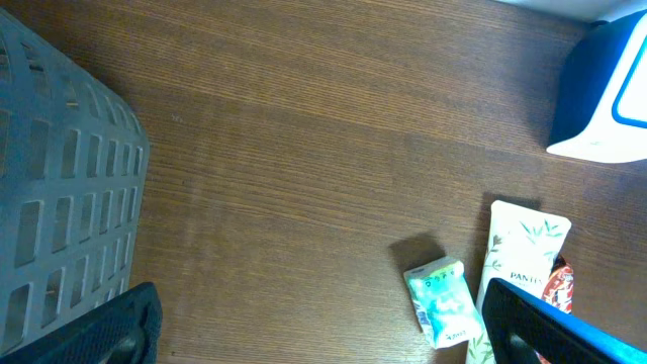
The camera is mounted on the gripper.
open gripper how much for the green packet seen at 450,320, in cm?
5.3 cm
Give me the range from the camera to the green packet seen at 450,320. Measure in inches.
11.7 in
